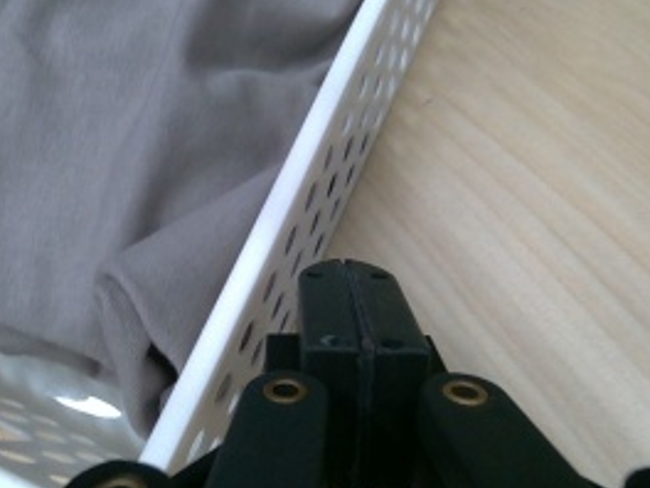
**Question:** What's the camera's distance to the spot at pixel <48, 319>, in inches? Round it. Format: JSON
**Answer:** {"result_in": 7}

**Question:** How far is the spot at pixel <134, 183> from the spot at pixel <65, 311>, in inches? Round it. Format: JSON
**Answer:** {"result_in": 2}

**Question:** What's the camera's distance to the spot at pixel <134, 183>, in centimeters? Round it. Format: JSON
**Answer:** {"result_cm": 18}

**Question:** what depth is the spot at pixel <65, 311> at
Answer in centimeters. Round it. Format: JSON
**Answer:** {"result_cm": 18}

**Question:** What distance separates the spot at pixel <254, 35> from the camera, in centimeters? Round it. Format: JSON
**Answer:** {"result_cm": 21}

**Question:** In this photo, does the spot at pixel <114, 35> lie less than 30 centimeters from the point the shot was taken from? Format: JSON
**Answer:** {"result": true}

